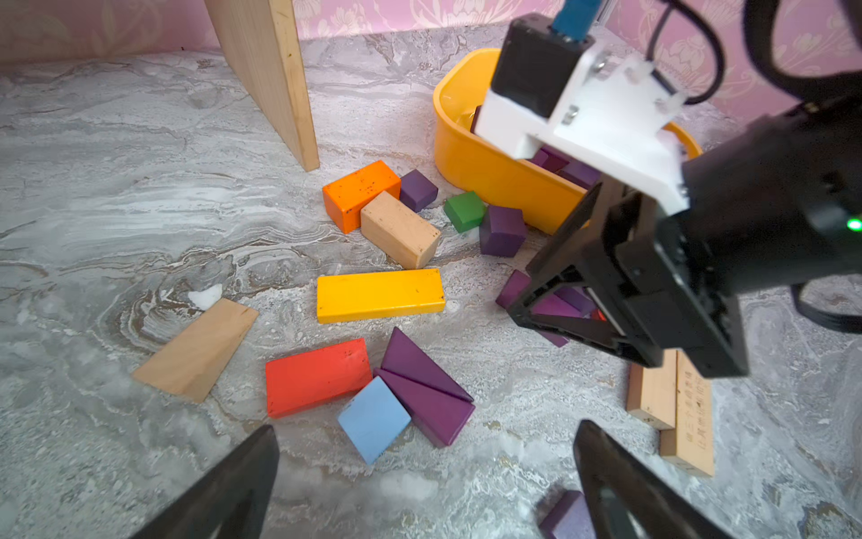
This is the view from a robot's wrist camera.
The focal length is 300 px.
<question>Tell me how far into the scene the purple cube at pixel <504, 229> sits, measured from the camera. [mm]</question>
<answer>The purple cube at pixel <504, 229> sits about 247mm away.</answer>
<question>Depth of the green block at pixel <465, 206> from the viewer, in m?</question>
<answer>It's 0.274m away.</answer>
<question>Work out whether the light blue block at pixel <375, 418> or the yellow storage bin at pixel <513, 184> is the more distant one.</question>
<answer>The yellow storage bin.</answer>
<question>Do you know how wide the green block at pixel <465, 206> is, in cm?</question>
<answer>I'd put it at 3.5cm.</answer>
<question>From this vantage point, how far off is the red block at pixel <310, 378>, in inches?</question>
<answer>About 7.2in from the camera.</answer>
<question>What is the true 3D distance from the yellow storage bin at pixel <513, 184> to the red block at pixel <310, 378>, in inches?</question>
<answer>The distance is about 8.1in.</answer>
